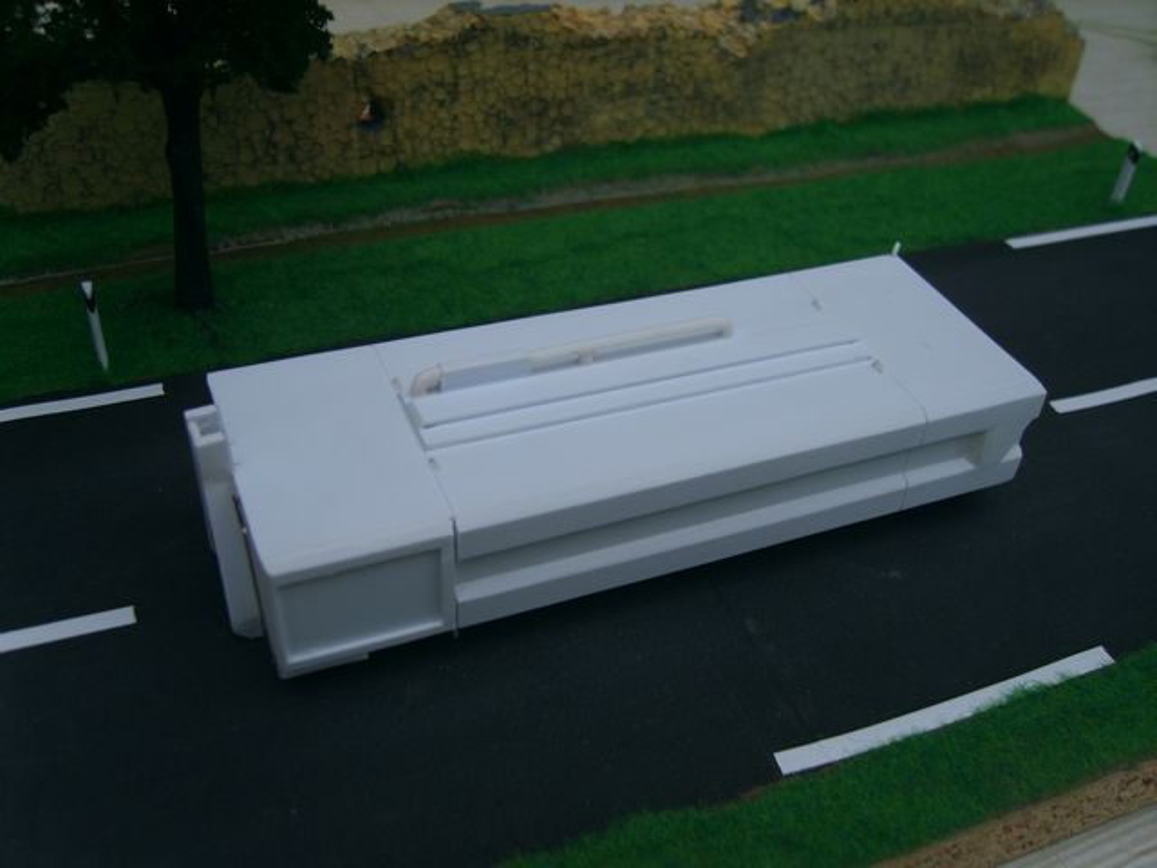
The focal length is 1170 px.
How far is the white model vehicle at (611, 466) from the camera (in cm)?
12.8
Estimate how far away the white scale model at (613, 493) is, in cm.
12.8
